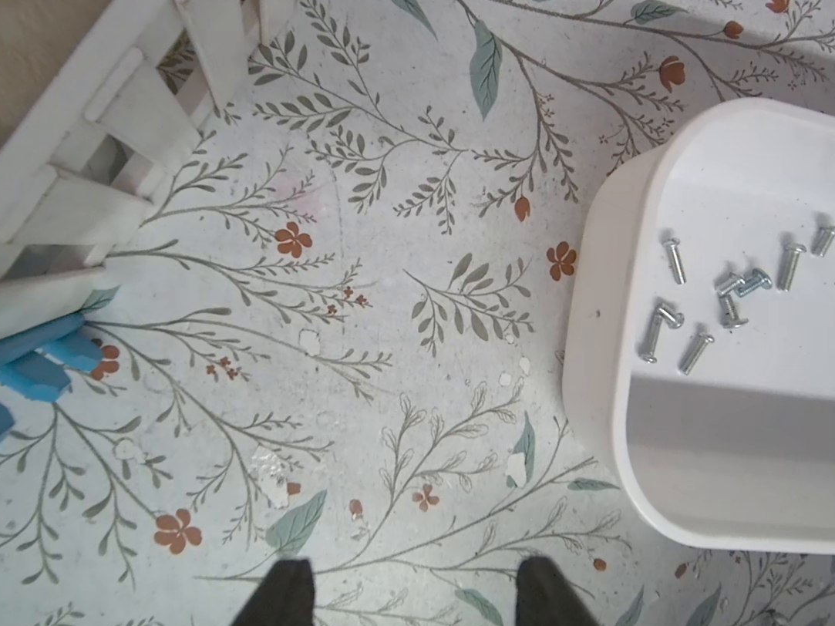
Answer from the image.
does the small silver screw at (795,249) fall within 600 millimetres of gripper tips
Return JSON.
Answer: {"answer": true}
